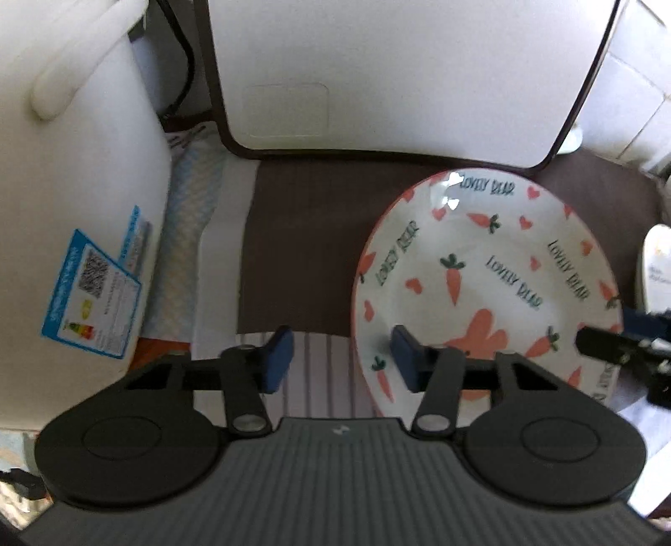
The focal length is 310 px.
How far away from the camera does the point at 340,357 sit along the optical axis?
0.516ft

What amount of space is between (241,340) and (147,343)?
0.058m

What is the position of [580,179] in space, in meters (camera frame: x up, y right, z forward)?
(0.076, 0.230, 0.224)

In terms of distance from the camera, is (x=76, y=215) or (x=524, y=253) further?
(x=524, y=253)

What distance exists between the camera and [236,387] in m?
0.076

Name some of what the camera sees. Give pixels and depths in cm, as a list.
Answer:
- white rice cooker [71,202]: 8.9 cm
- striped cloth [319,378]: 15.2 cm
- white cutting board [394,72]: 16.1 cm

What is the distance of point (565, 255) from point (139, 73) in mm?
298

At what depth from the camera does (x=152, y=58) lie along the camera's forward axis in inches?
6.21

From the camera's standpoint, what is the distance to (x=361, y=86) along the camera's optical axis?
0.558 feet

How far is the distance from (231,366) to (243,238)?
0.107 metres

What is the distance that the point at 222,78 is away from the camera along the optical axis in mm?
158

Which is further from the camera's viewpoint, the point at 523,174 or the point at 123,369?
the point at 523,174

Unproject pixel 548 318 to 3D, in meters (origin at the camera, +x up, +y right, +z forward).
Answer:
(-0.037, 0.135, 0.166)

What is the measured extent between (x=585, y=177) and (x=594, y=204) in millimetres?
32

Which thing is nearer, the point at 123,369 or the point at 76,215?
the point at 76,215

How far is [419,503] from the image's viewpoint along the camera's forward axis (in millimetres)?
40

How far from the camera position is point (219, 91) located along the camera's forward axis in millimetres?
165

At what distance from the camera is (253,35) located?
0.137m
